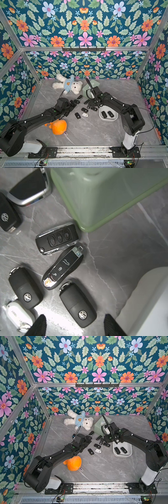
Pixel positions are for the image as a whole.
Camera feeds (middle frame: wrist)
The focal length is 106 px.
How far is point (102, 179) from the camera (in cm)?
8.1
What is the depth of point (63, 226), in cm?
16.4
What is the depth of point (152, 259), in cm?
16.6
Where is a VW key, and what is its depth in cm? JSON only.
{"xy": [78, 307], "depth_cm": 16.2}
